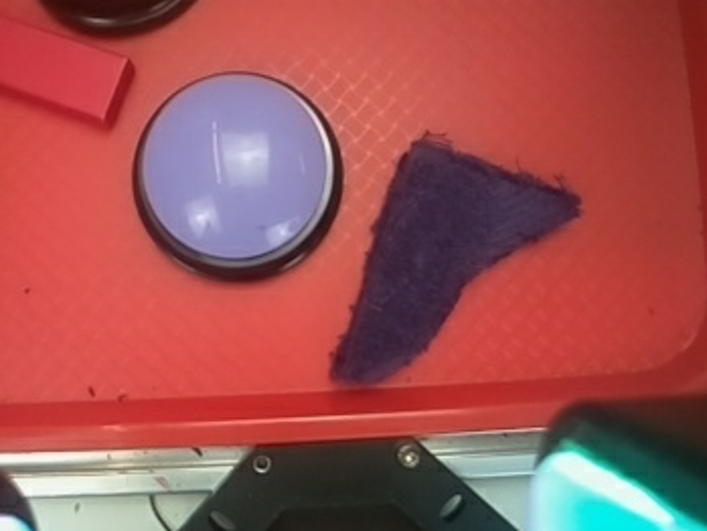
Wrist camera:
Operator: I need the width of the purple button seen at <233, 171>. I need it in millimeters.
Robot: Looks like 77 millimeters.
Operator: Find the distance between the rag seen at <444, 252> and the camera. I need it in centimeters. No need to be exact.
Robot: Looks like 28 centimeters.
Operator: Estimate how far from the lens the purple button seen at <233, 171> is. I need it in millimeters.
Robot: The purple button seen at <233, 171> sits about 254 millimeters away.
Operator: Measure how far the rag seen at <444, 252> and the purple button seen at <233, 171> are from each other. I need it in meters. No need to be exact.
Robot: About 0.09 meters, straight-line.
